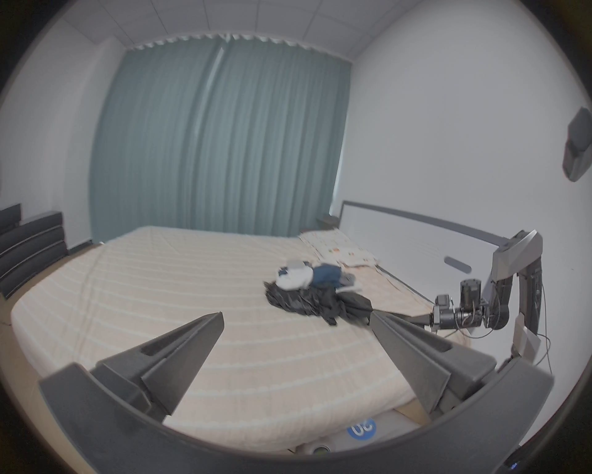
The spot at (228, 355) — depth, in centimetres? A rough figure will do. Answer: about 35 centimetres
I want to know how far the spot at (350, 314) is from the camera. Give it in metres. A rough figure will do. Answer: about 0.58 metres
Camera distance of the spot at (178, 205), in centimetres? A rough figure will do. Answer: about 154 centimetres
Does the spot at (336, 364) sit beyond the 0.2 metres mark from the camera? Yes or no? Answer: yes
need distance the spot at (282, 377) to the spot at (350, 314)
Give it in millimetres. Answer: about 359 millimetres
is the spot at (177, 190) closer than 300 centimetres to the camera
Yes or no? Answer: yes
